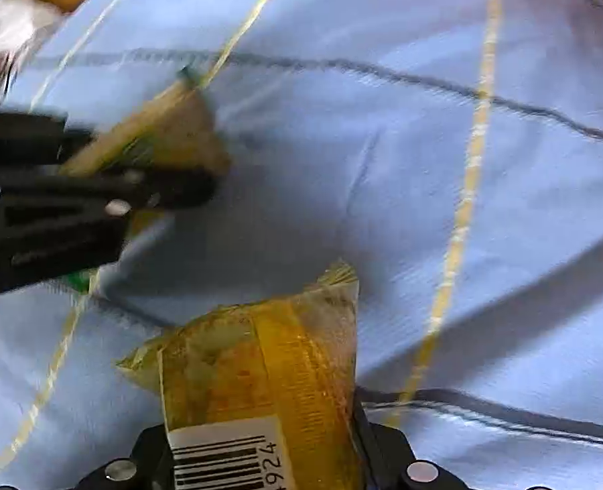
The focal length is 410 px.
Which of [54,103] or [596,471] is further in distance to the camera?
[54,103]

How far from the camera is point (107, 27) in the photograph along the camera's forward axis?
0.271m

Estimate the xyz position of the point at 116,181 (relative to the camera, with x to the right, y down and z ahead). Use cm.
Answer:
(-6.0, -2.2, 12.4)

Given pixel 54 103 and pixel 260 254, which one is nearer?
pixel 260 254

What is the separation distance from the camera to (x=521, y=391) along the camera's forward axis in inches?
5.08

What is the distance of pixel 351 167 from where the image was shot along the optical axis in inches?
6.95

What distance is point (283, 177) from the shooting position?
18.0cm

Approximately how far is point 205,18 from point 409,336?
23.6cm

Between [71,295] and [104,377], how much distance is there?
0.045m

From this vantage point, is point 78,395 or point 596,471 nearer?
point 596,471

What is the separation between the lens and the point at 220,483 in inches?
3.21

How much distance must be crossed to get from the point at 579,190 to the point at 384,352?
0.118 meters

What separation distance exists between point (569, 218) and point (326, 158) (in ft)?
0.365

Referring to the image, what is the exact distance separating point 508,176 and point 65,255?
174 millimetres

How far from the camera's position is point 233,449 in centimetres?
8.7

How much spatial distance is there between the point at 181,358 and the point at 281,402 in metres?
0.028

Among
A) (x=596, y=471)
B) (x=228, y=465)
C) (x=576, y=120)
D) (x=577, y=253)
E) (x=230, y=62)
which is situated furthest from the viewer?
(x=230, y=62)

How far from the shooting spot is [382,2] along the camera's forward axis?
0.226 m

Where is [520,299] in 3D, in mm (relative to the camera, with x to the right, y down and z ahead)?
(85, 19, 143)

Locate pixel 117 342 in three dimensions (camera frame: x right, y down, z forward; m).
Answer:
(-0.077, 0.040, 0.159)

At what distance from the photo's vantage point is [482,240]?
0.155 meters

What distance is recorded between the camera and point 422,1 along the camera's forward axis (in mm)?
223

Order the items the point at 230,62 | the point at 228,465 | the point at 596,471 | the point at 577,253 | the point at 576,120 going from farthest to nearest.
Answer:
the point at 230,62
the point at 576,120
the point at 577,253
the point at 596,471
the point at 228,465
